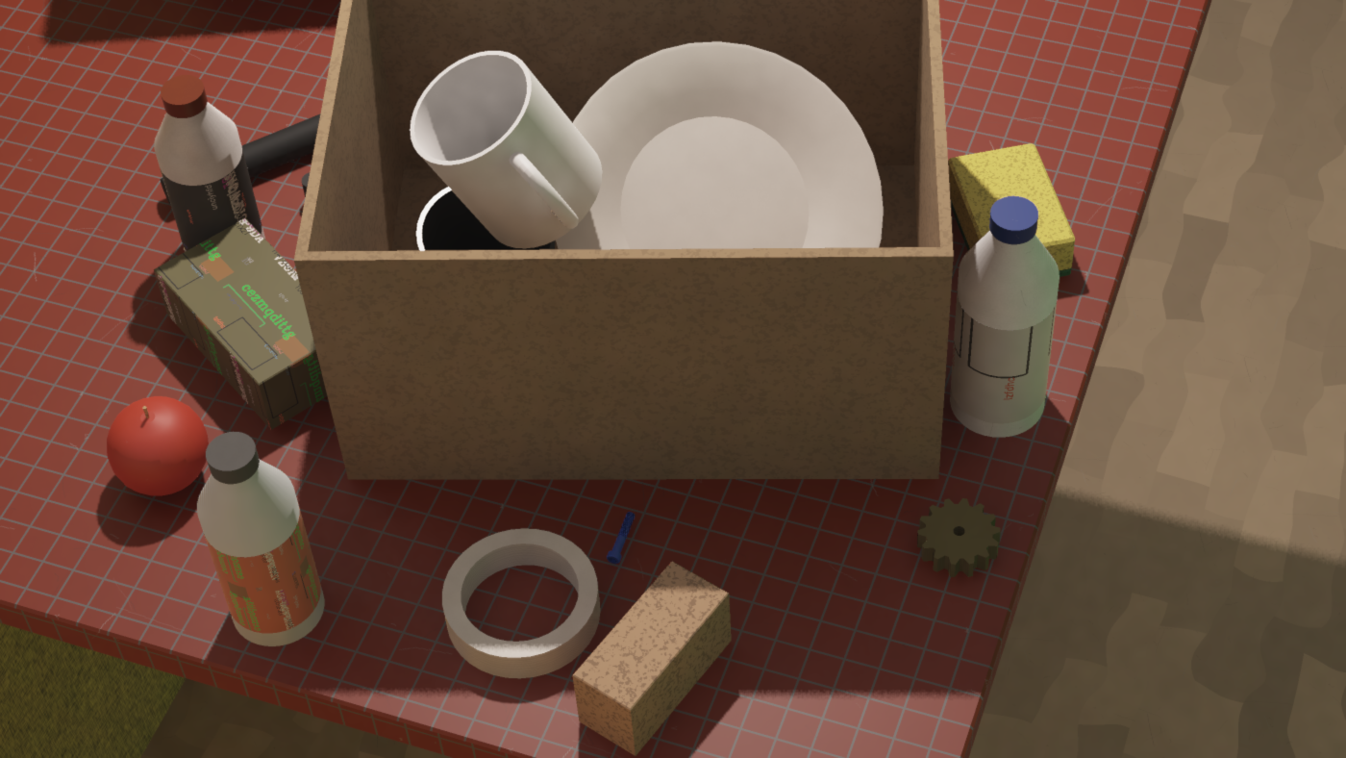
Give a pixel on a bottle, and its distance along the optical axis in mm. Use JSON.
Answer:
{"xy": [202, 164], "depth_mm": 1663}

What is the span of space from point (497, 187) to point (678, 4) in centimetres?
25.3

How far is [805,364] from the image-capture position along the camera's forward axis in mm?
1511

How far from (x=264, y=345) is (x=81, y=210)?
0.255 meters

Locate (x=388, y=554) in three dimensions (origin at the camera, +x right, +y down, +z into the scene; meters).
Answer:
(-0.188, 0.116, 1.579)

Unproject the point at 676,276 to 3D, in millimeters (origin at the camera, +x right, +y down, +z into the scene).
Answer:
(2, -62, 1452)

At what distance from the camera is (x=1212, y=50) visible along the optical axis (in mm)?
3186

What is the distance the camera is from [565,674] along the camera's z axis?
151.3cm

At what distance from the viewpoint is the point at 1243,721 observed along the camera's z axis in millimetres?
2525

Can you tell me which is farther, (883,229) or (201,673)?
(883,229)

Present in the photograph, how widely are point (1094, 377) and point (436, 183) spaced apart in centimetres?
125.1

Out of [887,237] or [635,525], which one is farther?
[887,237]

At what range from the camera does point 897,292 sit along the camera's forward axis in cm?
145.7

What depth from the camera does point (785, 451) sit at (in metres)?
1.581

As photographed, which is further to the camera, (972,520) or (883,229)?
(883,229)

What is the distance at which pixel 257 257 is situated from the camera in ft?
5.542

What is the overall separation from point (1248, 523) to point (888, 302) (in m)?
1.346

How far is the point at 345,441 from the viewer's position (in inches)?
62.53
